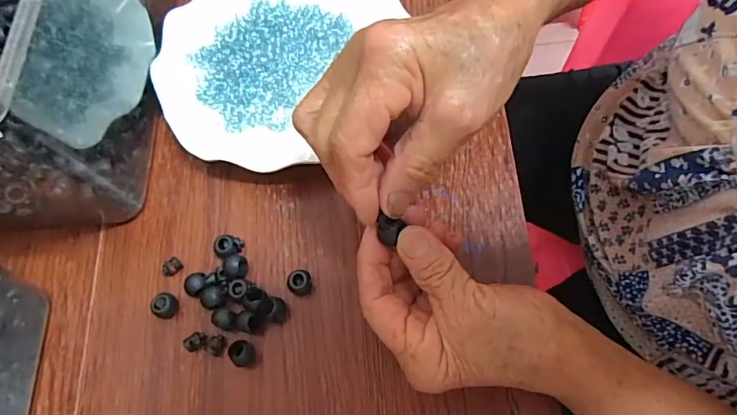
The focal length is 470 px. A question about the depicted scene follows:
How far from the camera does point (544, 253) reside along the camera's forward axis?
0.533 m

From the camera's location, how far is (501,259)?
0.299 meters

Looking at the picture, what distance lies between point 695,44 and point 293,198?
258 mm

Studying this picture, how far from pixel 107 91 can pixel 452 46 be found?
10.20 inches

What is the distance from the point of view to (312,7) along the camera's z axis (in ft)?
1.228

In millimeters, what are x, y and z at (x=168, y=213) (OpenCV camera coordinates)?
(-141, 5, 334)

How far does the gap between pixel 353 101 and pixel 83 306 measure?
0.781ft

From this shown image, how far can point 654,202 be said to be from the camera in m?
0.318

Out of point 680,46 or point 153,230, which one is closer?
point 680,46

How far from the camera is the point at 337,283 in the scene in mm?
298

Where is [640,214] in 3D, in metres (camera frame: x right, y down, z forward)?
(0.194, 0.006, 0.329)

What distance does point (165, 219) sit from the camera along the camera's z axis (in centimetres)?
33.3

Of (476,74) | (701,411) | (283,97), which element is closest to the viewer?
(476,74)

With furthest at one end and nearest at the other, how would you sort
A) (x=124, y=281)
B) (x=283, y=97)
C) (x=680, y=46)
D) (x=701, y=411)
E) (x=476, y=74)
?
(x=283, y=97), (x=124, y=281), (x=680, y=46), (x=701, y=411), (x=476, y=74)

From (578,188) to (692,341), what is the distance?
0.137 metres

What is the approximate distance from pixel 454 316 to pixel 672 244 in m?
0.165

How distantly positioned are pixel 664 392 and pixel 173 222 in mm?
319

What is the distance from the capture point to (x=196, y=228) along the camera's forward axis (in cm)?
32.7

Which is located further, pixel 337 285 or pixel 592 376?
pixel 337 285

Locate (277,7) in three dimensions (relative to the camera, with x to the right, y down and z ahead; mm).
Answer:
(-70, -154, 375)

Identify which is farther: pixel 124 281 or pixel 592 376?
pixel 124 281

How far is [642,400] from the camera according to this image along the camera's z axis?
225 millimetres

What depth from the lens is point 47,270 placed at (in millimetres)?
319
